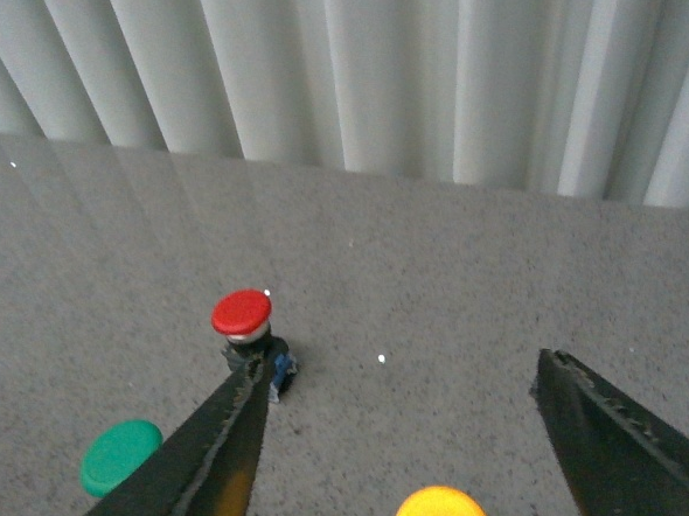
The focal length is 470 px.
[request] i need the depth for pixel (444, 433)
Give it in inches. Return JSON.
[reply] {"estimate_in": 11.3}
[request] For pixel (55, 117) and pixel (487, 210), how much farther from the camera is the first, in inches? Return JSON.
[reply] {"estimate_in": 10.1}
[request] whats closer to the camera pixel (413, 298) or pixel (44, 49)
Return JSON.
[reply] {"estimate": "pixel (413, 298)"}
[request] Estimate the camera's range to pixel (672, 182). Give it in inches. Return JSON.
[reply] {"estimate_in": 17.4}
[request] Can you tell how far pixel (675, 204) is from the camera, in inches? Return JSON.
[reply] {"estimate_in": 17.6}
